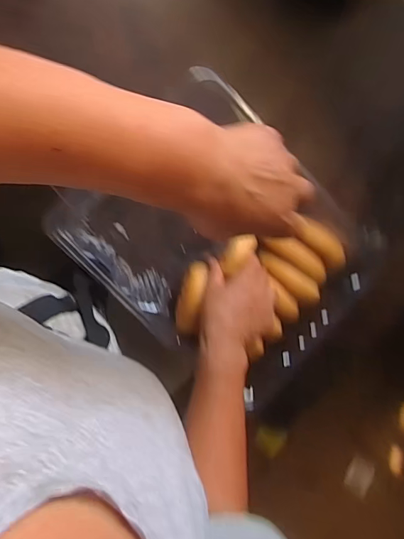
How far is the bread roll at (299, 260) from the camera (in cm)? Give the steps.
Endpoints: (264, 238), (326, 278)
Actual size ~ 11.1 cm
Size in the image = sqrt((326 - 264)**2 + (278 - 238)**2) = 74 px
Focal length ~ 410 px
Distance from the camera = focal length * actual size / size in the image = 410 * 11.1 / 74 = 61.5 cm
